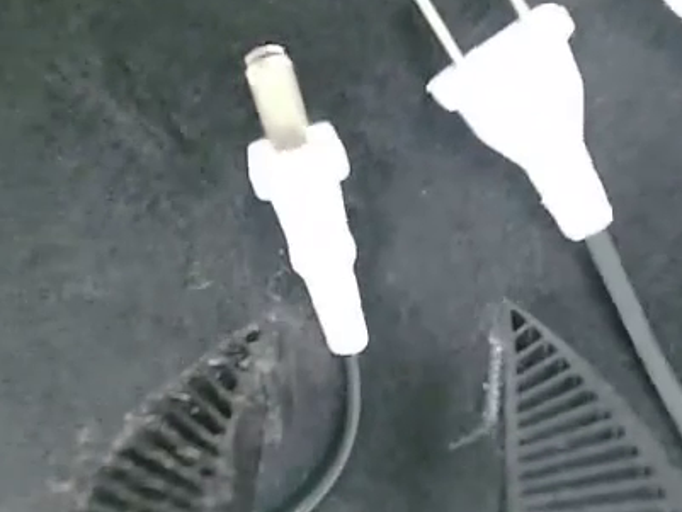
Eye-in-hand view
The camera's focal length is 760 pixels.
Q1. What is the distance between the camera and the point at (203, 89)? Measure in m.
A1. 0.129 metres

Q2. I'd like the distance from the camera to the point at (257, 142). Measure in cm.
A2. 13.0 centimetres

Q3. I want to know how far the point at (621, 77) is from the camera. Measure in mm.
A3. 131 millimetres

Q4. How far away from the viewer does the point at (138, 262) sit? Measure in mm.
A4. 138 millimetres

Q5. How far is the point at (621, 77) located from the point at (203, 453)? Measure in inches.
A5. 3.7 inches

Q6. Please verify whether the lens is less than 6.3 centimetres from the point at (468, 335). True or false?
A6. false

